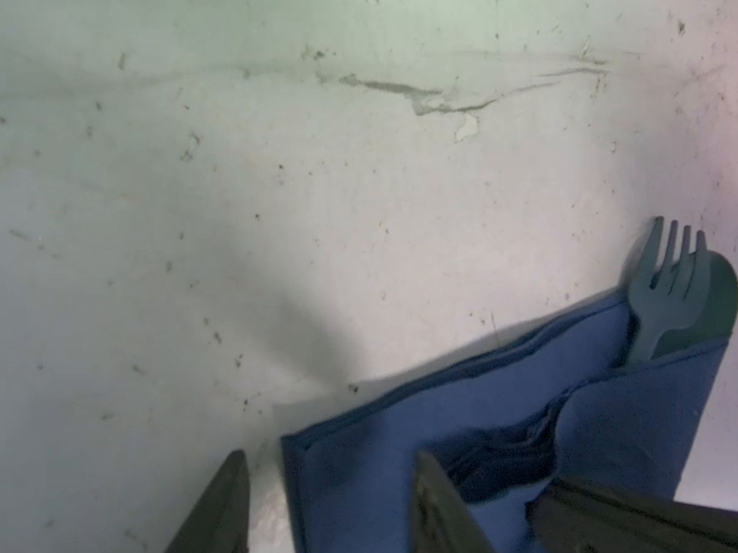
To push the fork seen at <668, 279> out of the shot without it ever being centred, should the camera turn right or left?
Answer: left
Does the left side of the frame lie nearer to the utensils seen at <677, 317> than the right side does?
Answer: no
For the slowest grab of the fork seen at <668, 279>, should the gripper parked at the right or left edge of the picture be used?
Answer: left
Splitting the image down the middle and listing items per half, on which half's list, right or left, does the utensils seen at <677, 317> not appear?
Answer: left
